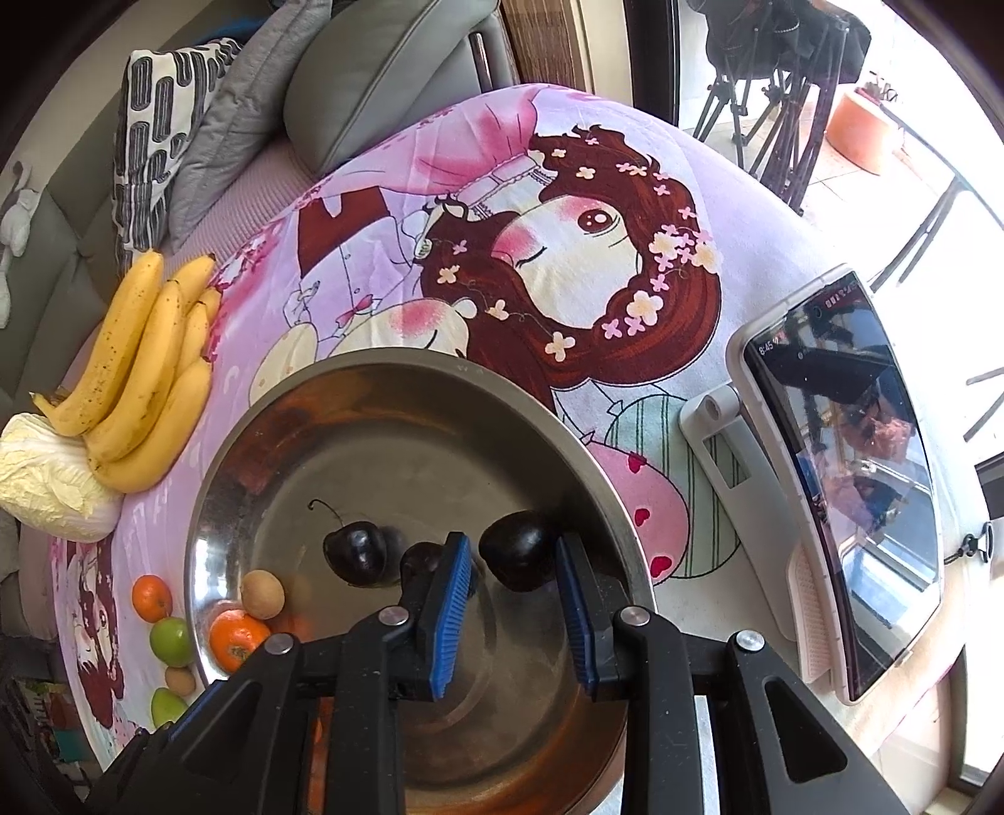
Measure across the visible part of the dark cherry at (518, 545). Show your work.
Real span ≈ 2.8 cm
Opposite edges: (510, 590), (526, 510)
Span in the image = √((526 - 510)² + (590 - 510)²) = 82 px
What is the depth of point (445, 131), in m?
0.247
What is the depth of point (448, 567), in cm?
9.8
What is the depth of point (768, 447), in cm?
9.1
